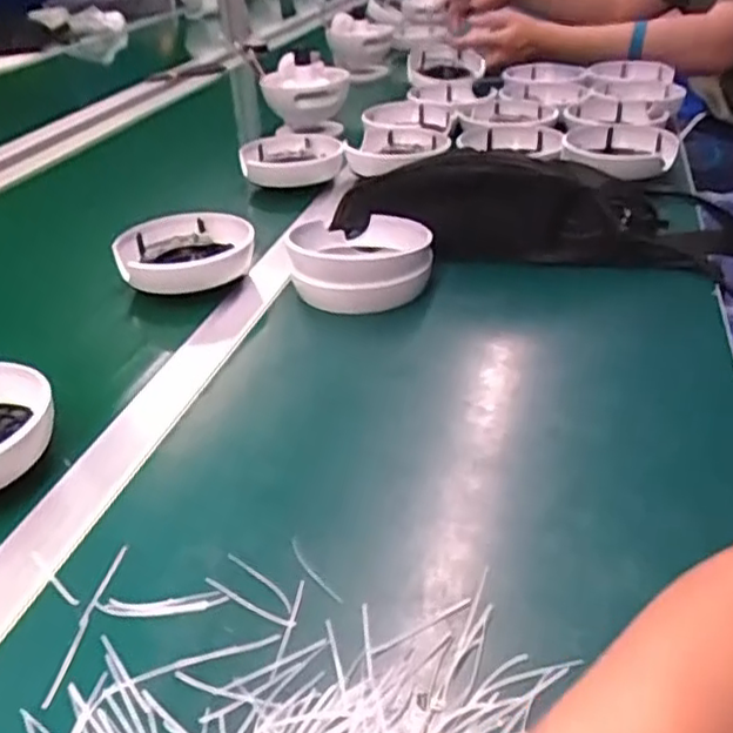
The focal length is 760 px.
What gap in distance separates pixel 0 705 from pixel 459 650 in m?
0.195

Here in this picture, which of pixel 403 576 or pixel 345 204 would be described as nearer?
pixel 403 576

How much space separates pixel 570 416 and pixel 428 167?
0.928 ft

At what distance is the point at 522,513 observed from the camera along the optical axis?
0.402 metres

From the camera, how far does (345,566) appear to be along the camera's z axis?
1.217 ft

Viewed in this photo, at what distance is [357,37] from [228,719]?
124.5 centimetres

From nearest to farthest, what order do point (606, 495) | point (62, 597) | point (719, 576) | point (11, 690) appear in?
point (719, 576)
point (11, 690)
point (62, 597)
point (606, 495)

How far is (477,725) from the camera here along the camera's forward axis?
30.0 centimetres

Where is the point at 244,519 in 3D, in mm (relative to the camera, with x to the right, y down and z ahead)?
(-65, 82, 404)

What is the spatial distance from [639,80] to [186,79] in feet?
2.643

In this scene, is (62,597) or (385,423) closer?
(62,597)

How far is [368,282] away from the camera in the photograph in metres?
0.581

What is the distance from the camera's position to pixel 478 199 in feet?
2.168

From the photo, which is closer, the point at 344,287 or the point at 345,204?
the point at 344,287

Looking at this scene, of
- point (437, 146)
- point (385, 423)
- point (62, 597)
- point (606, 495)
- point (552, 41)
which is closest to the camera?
point (62, 597)

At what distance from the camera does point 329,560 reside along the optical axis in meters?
0.374

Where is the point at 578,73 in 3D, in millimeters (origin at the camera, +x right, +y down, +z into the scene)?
(313, -433, 1121)

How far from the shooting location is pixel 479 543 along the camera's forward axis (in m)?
0.384

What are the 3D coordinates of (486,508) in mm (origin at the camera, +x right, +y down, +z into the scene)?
(64, 76, 405)

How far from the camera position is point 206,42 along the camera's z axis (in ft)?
7.714

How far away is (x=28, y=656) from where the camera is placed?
34.0 centimetres

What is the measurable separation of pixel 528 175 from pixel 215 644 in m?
0.453

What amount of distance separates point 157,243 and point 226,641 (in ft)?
1.404
